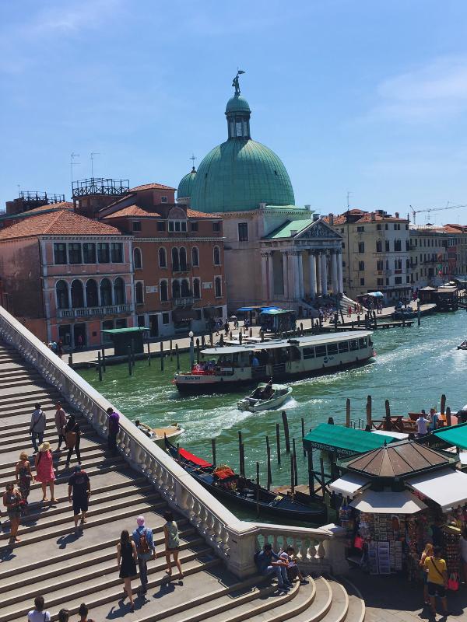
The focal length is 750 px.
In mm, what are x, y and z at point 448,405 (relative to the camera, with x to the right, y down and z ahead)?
(9801, 4307, 34156)

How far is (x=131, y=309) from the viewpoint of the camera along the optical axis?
185ft

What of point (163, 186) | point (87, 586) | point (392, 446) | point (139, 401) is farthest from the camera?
point (163, 186)

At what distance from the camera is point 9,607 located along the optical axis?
10.7 metres

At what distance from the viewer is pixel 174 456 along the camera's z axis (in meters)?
23.9

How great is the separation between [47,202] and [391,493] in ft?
198

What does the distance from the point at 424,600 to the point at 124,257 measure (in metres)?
45.8

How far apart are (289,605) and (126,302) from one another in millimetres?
45684

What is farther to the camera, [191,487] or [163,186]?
[163,186]

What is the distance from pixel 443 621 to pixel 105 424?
25.1 feet

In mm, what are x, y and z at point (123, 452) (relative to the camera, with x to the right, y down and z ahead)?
(-2223, 2852, 15141)

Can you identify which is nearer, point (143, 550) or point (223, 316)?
point (143, 550)

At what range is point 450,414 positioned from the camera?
2581 cm

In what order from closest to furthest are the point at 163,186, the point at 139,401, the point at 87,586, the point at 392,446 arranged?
the point at 87,586 < the point at 392,446 < the point at 139,401 < the point at 163,186

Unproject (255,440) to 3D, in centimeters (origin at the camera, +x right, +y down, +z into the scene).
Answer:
(86, 501, 2900)

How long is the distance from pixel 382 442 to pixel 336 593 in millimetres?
6706

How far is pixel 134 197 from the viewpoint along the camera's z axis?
60656 millimetres

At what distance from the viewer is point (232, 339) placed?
54094 mm

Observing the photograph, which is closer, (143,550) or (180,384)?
(143,550)

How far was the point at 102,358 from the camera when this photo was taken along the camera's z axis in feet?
156

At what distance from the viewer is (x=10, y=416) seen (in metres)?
16.4

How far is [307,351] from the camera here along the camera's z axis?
43.8 meters

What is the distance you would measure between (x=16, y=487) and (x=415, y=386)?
2920cm
